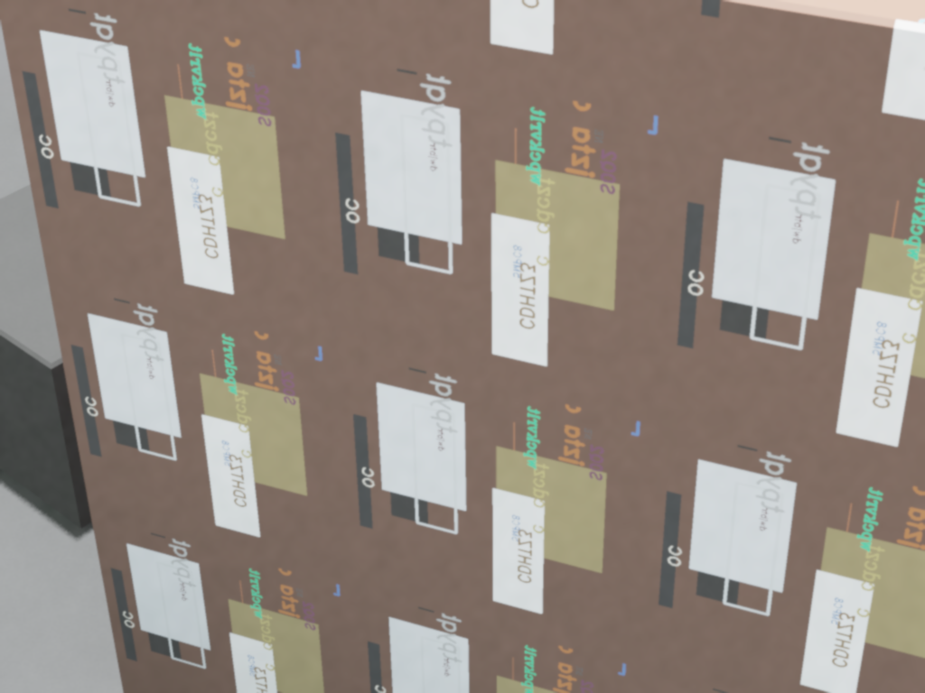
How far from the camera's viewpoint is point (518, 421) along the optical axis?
0.303 m

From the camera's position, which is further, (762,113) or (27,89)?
(27,89)

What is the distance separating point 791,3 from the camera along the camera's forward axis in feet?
0.798

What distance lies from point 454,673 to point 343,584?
0.089 ft

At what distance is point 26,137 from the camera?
1.010ft

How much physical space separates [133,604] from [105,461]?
0.123ft

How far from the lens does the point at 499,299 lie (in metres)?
0.290

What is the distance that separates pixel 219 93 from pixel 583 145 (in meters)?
0.059

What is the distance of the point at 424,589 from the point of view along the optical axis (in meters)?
0.336

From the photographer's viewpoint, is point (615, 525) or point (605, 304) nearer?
point (605, 304)

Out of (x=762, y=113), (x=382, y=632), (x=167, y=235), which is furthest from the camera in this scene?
(x=382, y=632)

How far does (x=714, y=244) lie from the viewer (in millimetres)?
269

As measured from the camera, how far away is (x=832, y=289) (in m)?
0.266

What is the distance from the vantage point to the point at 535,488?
311 mm

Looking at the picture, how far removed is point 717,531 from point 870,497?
0.090 feet

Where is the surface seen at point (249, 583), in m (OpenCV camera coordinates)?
(-0.041, 0.045, 0.354)

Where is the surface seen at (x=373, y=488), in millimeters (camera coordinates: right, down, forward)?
(-16, 25, 326)

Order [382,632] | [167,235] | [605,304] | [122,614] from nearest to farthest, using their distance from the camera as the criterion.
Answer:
[605,304] < [167,235] < [382,632] < [122,614]

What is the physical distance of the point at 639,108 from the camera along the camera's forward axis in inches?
10.25

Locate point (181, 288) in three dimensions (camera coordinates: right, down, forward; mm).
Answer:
(-48, -10, 315)

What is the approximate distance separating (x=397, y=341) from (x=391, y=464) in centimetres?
2.7

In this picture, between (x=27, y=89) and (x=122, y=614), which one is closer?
(x=27, y=89)

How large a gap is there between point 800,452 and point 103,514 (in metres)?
0.143
